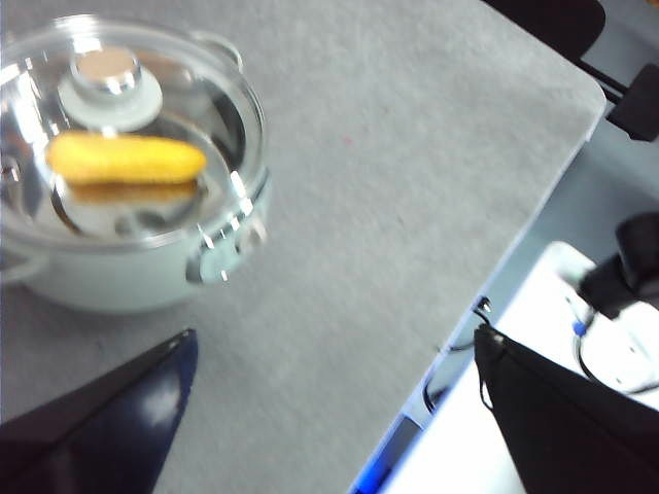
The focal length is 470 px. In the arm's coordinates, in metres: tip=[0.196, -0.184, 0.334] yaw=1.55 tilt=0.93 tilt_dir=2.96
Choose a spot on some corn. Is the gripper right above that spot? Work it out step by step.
Corn: at (83, 156)
Spot straight below the gripper: (259, 474)
Gap right in the image ≈ -0.164 m
Gap up in the image ≈ 0.211 m
Image right, in the arm's axes = (cos(yaw), sin(yaw)) = (cos(1.55), sin(1.55)) = (0.021, 1.000)
Image up, in the arm's axes = (-sin(yaw), cos(yaw)) = (-1.000, 0.021)
Move = gap right × image right + gap up × image up = -0.164 × (0.021, 1.000) + 0.211 × (-1.000, 0.021) = (-0.214, -0.160) m
New position = tip + move = (0.196, -0.184) + (-0.214, -0.160) = (-0.018, -0.344) m
Length of the move = √((-0.214)² + (-0.160)²) = 0.267 m
Lined up (within 0.02 m)? 0.267 ≥ 0.02, so no
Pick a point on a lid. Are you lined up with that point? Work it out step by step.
Lid: at (110, 77)
Spot straight below the gripper: (259, 474)
Gap right in the image ≈ -0.136 m
Gap up in the image ≈ 0.226 m
Image right, in the arm's axes = (cos(yaw), sin(yaw)) = (cos(1.55), sin(1.55)) = (0.021, 1.000)
Image up, in the arm's axes = (-sin(yaw), cos(yaw)) = (-1.000, 0.021)
Move = gap right × image right + gap up × image up = -0.136 × (0.021, 1.000) + 0.226 × (-1.000, 0.021) = (-0.229, -0.131) m
New position = tip + move = (0.196, -0.184) + (-0.229, -0.131) = (-0.033, -0.315) m
Length of the move = √((-0.229)² + (-0.131)²) = 0.264 m
Lined up (within 0.02 m)? 0.264 ≥ 0.02, so no
